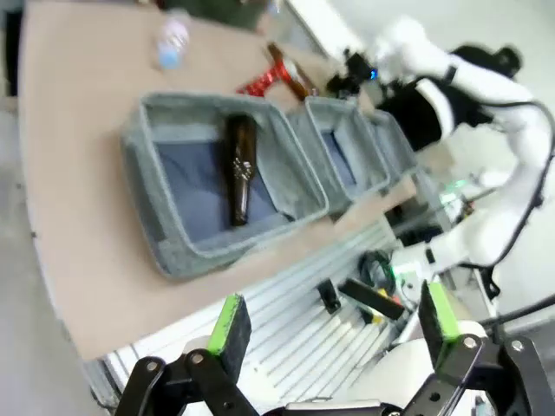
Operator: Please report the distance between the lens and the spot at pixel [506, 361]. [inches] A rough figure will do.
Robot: Approx. 3 in
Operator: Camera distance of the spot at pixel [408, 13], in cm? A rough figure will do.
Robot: Approx. 257 cm
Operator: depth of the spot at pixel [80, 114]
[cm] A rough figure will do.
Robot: Approx. 36 cm
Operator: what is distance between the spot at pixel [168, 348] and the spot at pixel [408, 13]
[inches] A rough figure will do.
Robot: Approx. 136 in
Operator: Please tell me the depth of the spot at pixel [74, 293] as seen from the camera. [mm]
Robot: Approx. 281 mm
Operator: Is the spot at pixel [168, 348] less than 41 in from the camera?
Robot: Yep
